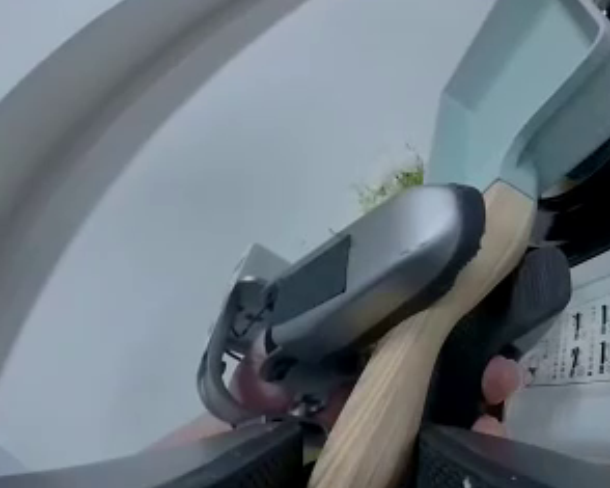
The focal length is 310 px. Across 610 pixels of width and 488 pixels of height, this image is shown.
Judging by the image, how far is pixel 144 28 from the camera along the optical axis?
0.54m

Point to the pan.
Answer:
(528, 88)

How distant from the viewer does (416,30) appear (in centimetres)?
78.1

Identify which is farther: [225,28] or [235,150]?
[225,28]

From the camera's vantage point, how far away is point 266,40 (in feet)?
2.22

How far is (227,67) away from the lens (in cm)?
62.4

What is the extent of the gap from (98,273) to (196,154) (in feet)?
0.81

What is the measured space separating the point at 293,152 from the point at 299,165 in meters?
0.03

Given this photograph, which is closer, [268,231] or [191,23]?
[268,231]

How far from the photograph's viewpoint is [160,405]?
0.37 m

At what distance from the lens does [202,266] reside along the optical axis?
0.45m

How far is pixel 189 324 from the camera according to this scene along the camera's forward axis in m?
0.42

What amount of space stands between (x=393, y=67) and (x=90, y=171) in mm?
673

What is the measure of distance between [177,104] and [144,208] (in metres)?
0.23

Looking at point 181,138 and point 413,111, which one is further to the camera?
point 413,111

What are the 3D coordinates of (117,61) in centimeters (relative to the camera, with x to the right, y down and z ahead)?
(-36.5, -35.0, 52.9)

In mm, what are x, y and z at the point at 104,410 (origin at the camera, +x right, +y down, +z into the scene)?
(-275, 215, 359)

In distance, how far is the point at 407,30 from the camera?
773 millimetres
